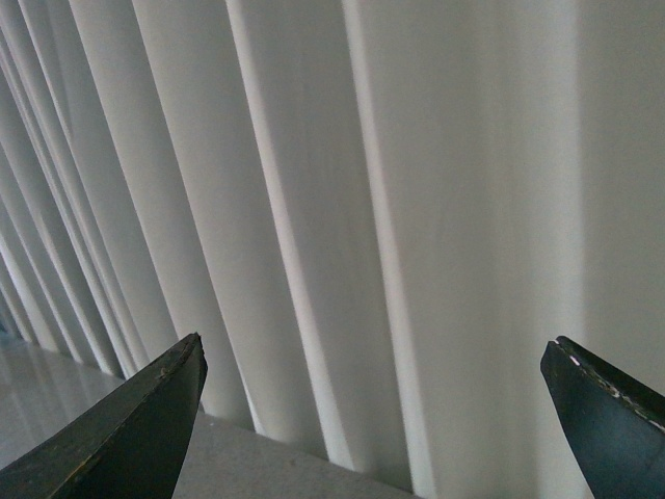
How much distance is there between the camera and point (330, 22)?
15.25 inches

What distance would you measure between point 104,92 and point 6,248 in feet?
2.637

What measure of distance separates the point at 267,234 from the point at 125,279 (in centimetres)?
37.8

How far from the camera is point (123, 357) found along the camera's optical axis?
949 mm

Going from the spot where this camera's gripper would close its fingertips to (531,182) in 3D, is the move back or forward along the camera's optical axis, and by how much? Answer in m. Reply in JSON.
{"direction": "forward", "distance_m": 0.246}

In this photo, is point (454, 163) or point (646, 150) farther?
point (454, 163)

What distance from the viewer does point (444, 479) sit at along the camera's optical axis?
1.664 ft

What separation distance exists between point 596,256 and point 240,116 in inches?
15.59

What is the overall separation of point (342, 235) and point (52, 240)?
778mm

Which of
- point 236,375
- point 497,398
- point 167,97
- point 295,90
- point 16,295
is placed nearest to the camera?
point 295,90

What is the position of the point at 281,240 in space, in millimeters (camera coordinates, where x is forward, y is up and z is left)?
(497, 17, 62)

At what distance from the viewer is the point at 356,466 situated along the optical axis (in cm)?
59.6

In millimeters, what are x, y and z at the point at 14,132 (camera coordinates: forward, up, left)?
(858, 256, 668)

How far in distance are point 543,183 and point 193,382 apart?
0.332 meters

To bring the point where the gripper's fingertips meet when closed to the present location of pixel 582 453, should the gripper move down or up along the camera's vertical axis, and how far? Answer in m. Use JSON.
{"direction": "down", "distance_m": 0.019}

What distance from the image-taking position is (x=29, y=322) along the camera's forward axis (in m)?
1.297

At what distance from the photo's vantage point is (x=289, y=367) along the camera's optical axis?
2.115 ft

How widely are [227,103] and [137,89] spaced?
0.173 meters

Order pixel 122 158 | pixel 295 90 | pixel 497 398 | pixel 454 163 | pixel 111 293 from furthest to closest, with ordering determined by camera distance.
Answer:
pixel 111 293 > pixel 122 158 > pixel 497 398 > pixel 295 90 > pixel 454 163

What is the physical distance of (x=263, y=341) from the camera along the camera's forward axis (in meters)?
0.628

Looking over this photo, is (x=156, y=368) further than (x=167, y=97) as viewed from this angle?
No

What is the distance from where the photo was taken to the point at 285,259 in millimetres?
504

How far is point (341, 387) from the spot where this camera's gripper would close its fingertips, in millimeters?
485

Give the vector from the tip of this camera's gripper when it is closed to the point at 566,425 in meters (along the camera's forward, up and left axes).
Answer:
(-0.011, -0.015, -0.043)

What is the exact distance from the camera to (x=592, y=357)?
8.7 centimetres

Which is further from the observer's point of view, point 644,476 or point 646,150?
point 646,150

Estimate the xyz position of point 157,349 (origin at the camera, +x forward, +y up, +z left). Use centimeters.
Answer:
(81.7, -18.9, 34.8)
